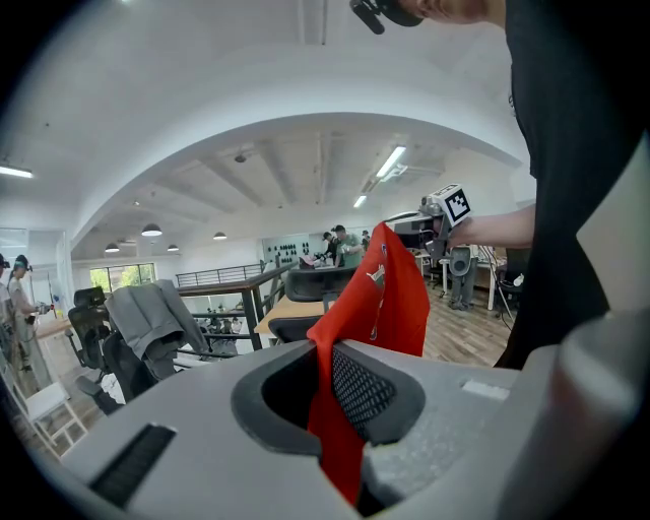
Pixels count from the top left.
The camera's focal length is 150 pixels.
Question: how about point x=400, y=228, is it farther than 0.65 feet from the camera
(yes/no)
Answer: yes

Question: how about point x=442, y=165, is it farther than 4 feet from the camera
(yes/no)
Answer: yes

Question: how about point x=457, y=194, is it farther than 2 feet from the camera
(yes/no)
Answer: no

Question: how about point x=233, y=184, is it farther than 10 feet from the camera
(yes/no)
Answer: yes

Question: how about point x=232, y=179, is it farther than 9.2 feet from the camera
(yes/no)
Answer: yes

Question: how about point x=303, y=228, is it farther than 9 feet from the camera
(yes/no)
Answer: yes

